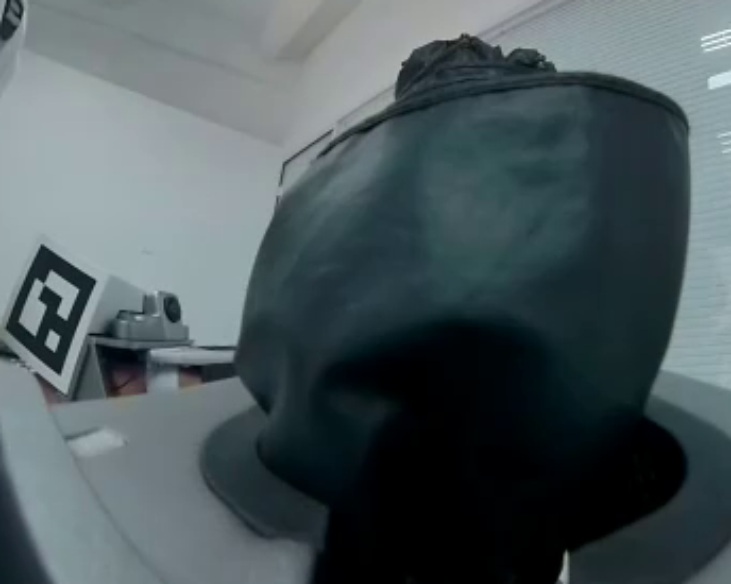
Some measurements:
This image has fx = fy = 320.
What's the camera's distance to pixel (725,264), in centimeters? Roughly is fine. 47
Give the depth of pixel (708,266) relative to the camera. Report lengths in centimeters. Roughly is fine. 51
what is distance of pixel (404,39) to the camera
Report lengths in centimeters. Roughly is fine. 156
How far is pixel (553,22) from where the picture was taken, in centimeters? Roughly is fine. 81
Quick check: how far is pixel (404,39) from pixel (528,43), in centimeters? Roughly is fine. 94
